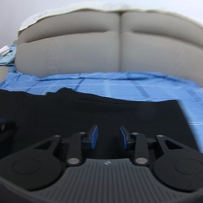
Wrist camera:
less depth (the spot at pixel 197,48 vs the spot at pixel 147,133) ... The spot at pixel 147,133
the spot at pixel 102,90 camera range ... 362 millimetres
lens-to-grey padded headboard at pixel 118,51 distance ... 532 millimetres
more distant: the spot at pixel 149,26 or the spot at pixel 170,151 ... The spot at pixel 149,26
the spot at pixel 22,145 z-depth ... 167 millimetres
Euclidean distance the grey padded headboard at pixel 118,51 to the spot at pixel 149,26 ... 225 millimetres
